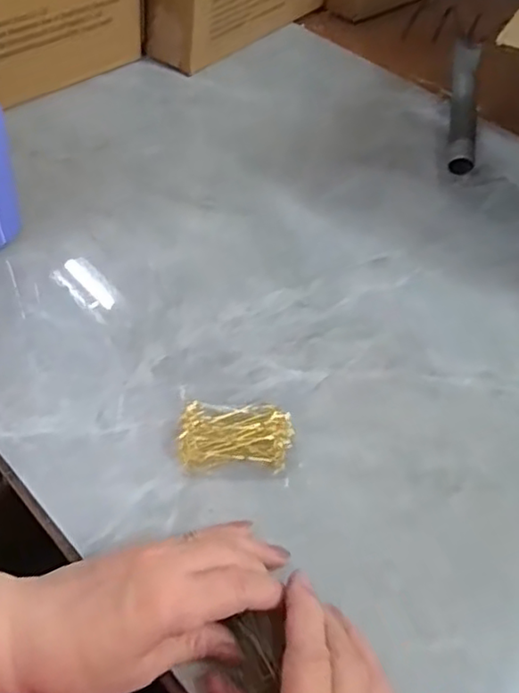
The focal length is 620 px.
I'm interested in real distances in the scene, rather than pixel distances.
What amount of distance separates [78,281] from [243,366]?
0.484 feet

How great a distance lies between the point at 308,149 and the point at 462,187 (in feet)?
0.504

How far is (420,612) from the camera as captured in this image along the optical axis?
15.06 inches

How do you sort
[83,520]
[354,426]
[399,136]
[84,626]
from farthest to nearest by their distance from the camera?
1. [399,136]
2. [354,426]
3. [83,520]
4. [84,626]

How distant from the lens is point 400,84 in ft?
2.376

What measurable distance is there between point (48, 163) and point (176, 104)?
0.536 feet

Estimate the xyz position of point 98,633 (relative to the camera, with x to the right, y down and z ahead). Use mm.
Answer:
(-77, 128, 296)

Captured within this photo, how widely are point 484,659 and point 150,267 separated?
0.338m

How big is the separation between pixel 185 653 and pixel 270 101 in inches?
21.41

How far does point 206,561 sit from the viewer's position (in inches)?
12.76

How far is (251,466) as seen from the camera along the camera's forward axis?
41.3cm

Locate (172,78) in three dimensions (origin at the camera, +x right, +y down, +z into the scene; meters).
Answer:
(-0.102, -0.309, 0.666)

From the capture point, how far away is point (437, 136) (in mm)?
673

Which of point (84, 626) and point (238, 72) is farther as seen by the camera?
point (238, 72)

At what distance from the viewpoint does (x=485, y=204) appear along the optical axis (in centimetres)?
61.5

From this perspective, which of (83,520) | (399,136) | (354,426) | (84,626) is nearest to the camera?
(84,626)

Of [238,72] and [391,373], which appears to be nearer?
[391,373]

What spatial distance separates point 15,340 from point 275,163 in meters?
0.310

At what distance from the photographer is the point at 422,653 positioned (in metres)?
0.372

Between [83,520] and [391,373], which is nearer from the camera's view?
[83,520]

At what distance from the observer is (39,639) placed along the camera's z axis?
11.59 inches

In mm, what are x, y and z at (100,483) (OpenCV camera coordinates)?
(-102, 82, 390)

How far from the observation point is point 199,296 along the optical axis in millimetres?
490
